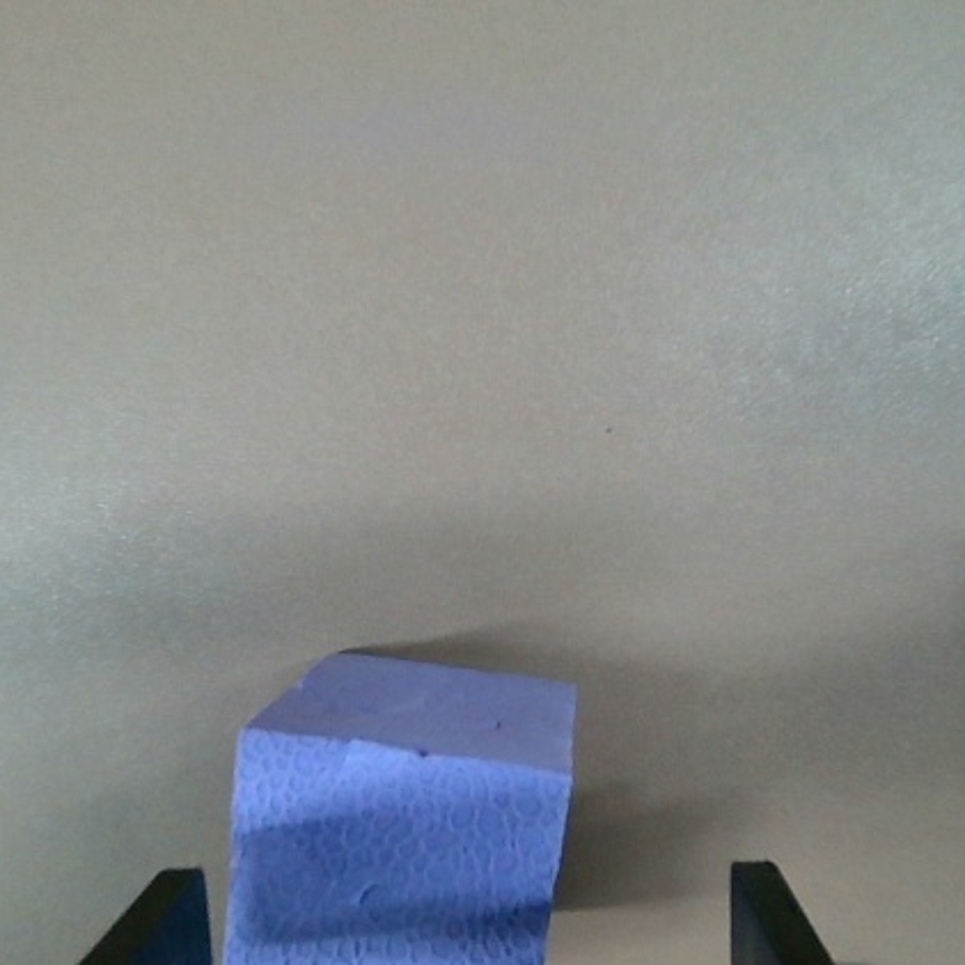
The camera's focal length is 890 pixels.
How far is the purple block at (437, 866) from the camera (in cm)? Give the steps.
True size ≈ 5.5 cm
Edges: (235, 839), (553, 882)
Apparent size = √((553 - 235)² + (882 - 839)²) = 321 px
Distance from the camera = focal length · true size / apparent size = 890 · 5.5 / 321 = 15.2 cm
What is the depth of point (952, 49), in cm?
18.4
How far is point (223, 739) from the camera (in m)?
0.214
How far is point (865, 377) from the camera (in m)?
0.194
